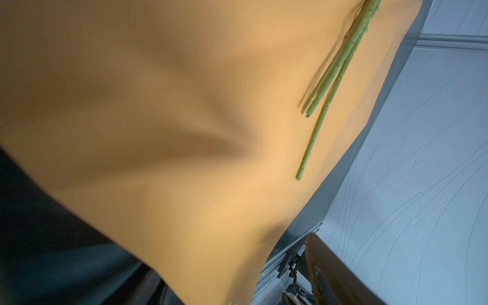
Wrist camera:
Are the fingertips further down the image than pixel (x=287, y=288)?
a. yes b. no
b. no

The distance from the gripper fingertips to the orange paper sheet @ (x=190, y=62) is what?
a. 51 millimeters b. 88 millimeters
b. 88 millimeters

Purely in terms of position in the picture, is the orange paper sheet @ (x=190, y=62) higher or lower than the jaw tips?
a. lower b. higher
b. higher

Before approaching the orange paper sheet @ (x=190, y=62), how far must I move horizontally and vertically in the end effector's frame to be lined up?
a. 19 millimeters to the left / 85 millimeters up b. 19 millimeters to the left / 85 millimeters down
a. 19 millimeters to the left / 85 millimeters up

